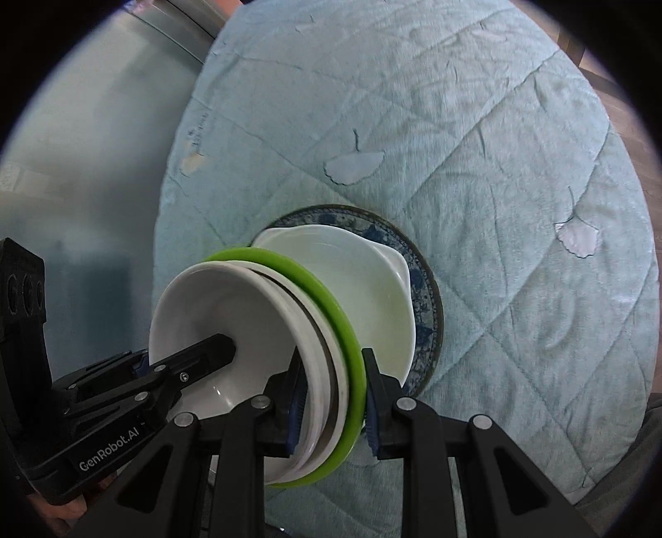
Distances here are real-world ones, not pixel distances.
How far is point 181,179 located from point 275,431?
1.062 feet

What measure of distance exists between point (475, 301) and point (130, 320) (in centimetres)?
83.4

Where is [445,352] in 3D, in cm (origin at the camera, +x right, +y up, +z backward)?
(7.7, -4.6, -15.7)

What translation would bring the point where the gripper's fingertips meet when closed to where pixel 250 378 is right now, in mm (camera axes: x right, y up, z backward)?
(-47, -15, -1)

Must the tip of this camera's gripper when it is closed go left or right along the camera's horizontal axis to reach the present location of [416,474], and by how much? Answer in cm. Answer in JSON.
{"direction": "right", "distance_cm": 2.0}

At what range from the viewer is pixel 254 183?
0.22 m

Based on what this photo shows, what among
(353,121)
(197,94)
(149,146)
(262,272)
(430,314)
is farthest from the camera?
(149,146)

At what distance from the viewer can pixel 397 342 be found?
140mm

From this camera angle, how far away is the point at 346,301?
156mm

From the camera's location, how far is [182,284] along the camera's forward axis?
0.337 feet

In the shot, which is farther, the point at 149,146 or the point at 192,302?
the point at 149,146

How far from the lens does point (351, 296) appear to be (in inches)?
6.09

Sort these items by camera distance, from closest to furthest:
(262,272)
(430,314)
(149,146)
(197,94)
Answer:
1. (262,272)
2. (430,314)
3. (197,94)
4. (149,146)

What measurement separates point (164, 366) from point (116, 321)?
0.72m

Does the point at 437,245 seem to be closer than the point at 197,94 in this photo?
Yes

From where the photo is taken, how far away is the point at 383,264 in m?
0.15

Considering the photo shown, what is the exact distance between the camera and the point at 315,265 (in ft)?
0.54

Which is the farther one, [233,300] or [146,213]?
[146,213]

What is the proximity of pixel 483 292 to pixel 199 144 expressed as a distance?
35.2 cm

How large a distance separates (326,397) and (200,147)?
32.4cm

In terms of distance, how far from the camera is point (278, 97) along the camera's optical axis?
0.22 meters

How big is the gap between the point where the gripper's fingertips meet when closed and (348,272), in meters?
0.05

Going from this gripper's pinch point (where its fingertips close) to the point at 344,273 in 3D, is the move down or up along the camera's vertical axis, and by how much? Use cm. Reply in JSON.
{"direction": "up", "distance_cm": 4.4}

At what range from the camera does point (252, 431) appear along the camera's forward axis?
6.4 cm

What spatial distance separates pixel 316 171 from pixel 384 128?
2.73 inches

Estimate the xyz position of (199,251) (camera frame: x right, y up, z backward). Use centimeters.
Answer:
(-14.0, 3.6, -24.1)

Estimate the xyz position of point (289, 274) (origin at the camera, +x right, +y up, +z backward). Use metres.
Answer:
(-0.018, 0.005, -0.105)
